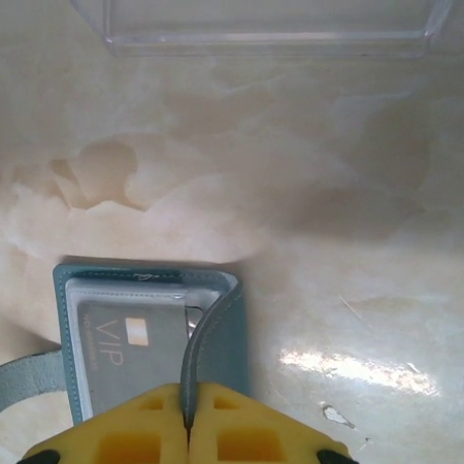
Which direction and how far sideways to align the fingertips with the dark credit card at pixel column 131, row 345? Reply in plain English.
Answer:
About 0.022 meters left.
Along the approach direction, how far must the gripper still advance to reach the dark credit card at pixel column 131, row 345? Reply in plain English.
Answer:
About 0.058 meters.
